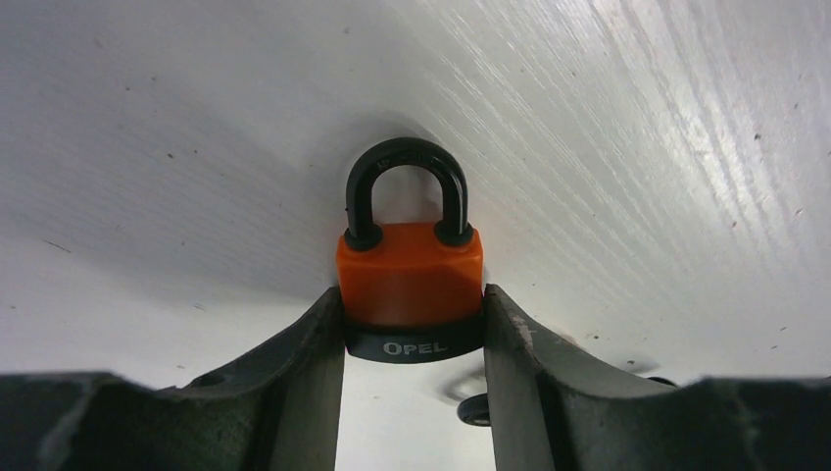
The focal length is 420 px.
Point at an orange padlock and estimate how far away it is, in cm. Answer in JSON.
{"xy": [408, 264], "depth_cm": 11.8}
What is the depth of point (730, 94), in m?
0.107
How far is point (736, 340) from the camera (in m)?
0.196
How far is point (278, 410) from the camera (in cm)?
6.7
